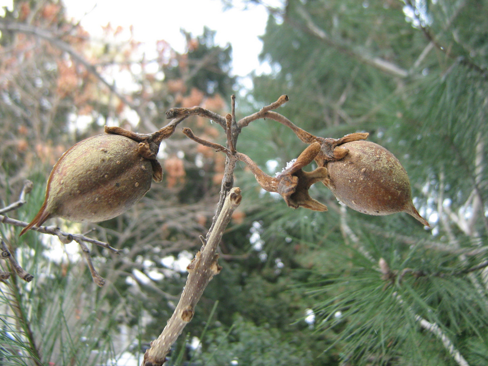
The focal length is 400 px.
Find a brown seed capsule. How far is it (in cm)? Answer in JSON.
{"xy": [101, 177], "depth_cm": 10.0}
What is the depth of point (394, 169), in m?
0.10
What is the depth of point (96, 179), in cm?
10.0
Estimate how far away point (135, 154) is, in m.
0.11
